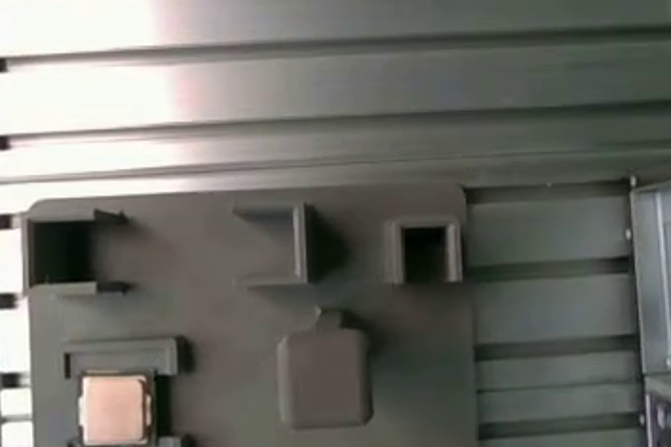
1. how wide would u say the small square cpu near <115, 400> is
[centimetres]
3.3 centimetres.
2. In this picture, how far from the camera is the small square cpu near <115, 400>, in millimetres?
357 millimetres.
